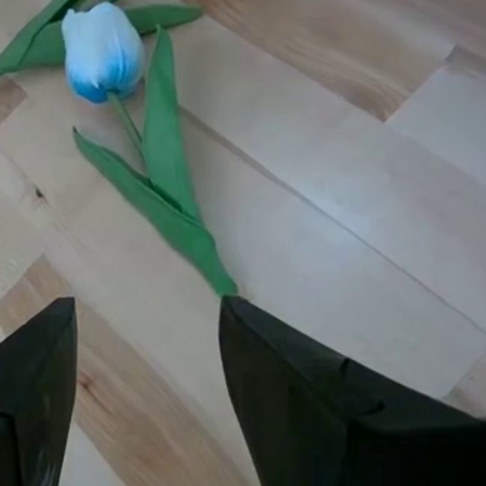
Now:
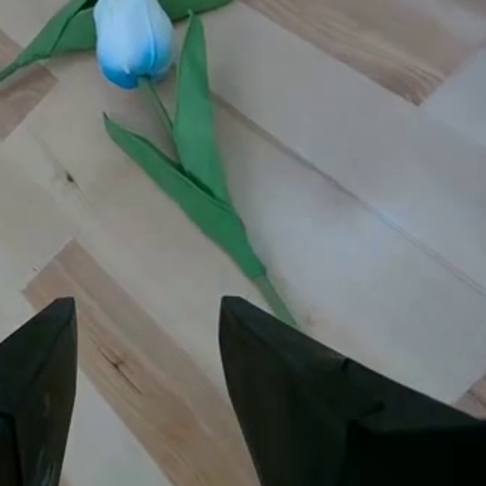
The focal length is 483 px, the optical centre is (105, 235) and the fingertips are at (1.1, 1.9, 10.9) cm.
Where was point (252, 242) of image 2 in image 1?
[223, 259]
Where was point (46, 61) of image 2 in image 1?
[14, 75]
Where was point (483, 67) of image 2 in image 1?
[445, 84]
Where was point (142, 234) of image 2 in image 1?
[113, 251]
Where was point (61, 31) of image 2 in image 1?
[29, 45]
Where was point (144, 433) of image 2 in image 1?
[114, 455]
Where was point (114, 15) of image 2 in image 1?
[82, 28]
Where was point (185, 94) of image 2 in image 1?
[154, 108]
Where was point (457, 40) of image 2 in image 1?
[419, 57]
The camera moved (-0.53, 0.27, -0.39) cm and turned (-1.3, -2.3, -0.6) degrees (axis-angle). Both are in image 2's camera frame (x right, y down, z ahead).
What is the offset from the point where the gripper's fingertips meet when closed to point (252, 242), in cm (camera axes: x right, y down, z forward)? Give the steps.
Match in image 1: (223, 259)
Lens distortion: small
Corrected for the turn = (223, 259) rotated by (1.3, 2.3, 0.6) degrees = (243, 250)
Disparity in x = 243 - 252 = -9 px, too small to triangulate
Depth: about 20.3 cm
Right of the camera = (x - centre x) * depth / focal length = (252 - 105) * 20.3 / 483 = 6.2 cm
Down from the camera = (y - centre y) * depth / focal length = (242 - 235) * 20.3 / 483 = 0.3 cm
Offset = (right, down, depth) - fingertips = (6.2, 0.3, 20.3) - (1.1, 1.9, 10.9) = (5.1, -1.6, 9.4) cm
Between the fingers? no
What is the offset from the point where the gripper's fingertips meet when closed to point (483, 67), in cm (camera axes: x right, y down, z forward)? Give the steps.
Match in image 1: (445, 84)
Lens distortion: small
Corrected for the turn = (445, 84) rotated by (1.3, 2.3, 0.6) degrees = (479, 71)
Disparity in x = 479 - 483 = -4 px, too small to triangulate
Depth: about 18.9 cm
Right of the camera: about 15.0 cm
Down from the camera: about -6.7 cm
Offset = (right, down, depth) - fingertips = (15.0, -6.7, 18.9) - (1.1, 1.9, 10.9) = (13.9, -8.6, 8.0) cm
Between the fingers? no
